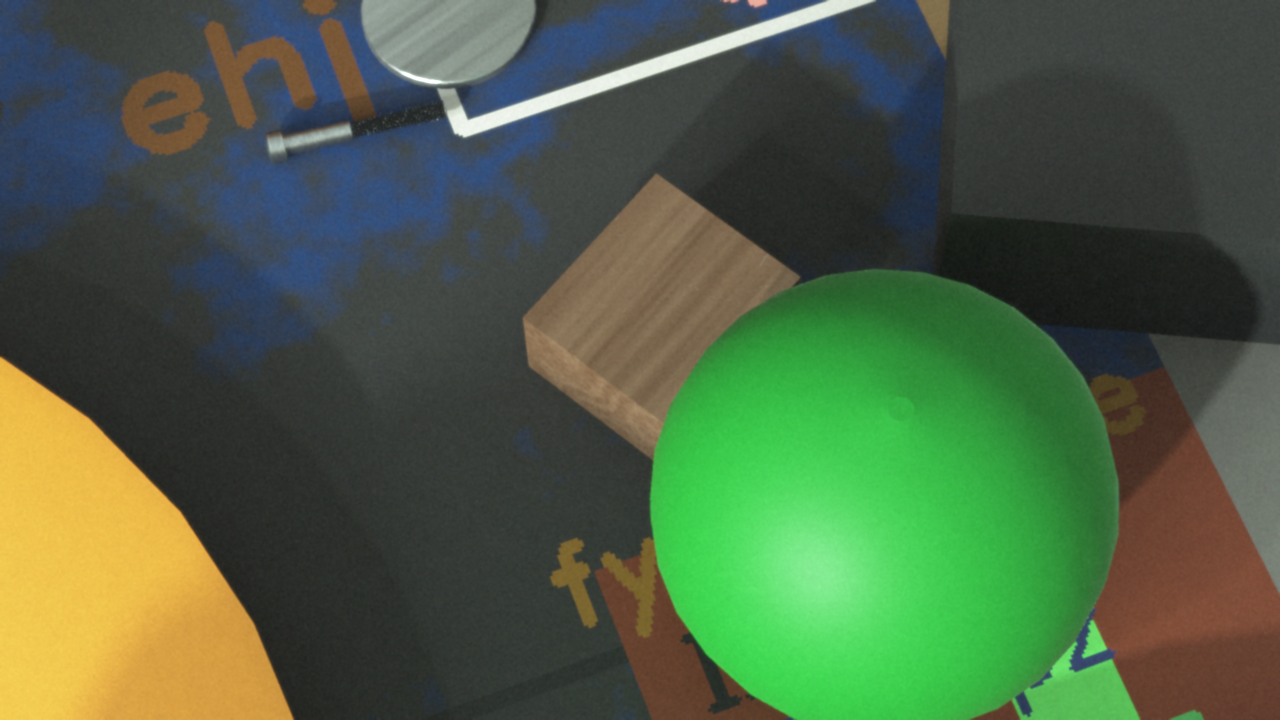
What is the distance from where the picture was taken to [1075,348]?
358mm

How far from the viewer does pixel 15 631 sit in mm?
331

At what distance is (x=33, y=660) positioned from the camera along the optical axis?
1.081 ft

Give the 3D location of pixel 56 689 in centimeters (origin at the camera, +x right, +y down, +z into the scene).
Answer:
(-7.3, 4.1, 32.8)

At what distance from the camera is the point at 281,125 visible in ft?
1.23

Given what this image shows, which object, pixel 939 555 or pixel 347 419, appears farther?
pixel 347 419

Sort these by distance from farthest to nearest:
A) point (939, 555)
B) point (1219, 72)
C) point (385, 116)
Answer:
point (385, 116) > point (1219, 72) > point (939, 555)

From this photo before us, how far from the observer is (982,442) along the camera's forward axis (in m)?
0.29

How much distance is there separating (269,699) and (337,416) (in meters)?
0.05

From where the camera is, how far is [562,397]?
35.6 cm

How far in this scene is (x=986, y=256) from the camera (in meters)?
0.34

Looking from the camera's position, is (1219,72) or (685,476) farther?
(1219,72)

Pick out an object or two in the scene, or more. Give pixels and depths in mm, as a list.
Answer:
- bolt [346, 131]: 369 mm

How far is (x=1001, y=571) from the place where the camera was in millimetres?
293

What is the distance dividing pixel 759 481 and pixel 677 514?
1.4cm

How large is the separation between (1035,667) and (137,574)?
0.11 meters

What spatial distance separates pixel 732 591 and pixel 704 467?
15 mm

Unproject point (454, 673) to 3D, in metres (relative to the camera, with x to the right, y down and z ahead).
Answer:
(-0.024, 0.041, 0.340)
